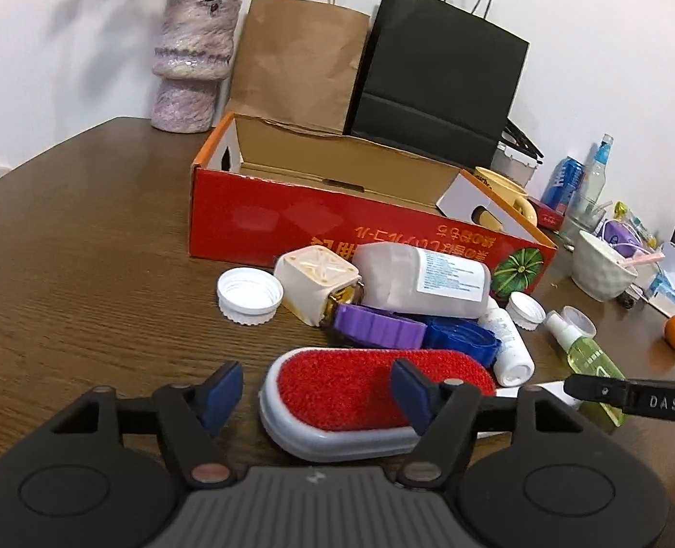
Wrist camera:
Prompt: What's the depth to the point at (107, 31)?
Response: 47.5 centimetres.

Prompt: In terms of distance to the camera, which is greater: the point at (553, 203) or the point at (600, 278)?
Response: The point at (553, 203).

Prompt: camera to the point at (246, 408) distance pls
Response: 16.6 centimetres.

